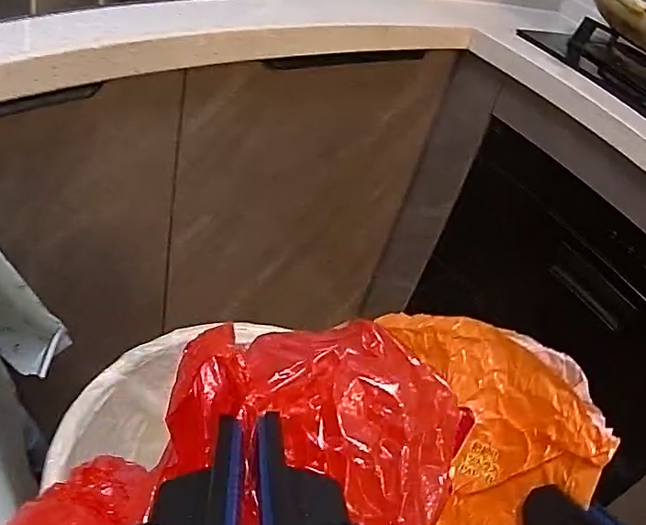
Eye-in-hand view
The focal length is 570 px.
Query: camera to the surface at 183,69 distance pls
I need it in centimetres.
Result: About 58.5 centimetres
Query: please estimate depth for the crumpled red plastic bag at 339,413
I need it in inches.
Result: About 5.1 inches
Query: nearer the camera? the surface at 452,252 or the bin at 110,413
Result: The bin at 110,413
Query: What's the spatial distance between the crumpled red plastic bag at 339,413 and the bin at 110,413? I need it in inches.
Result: About 9.8 inches
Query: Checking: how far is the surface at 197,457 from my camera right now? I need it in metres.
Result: About 0.124 metres
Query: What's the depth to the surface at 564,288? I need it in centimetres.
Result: About 88.9 centimetres
